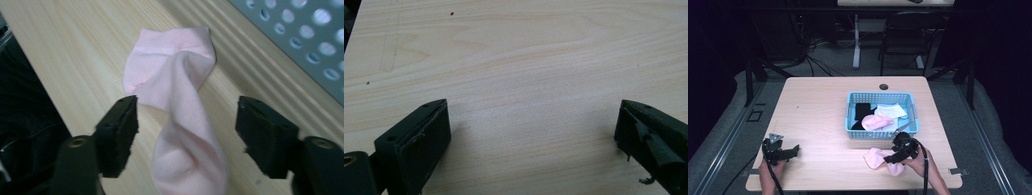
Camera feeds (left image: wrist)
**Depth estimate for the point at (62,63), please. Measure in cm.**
19.4cm

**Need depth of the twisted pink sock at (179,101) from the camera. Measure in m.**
0.108m

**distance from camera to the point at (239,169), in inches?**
5.4in

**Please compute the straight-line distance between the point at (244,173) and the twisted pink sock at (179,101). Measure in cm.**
8.3cm

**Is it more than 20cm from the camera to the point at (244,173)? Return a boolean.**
false

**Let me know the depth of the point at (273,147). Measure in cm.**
6.8cm

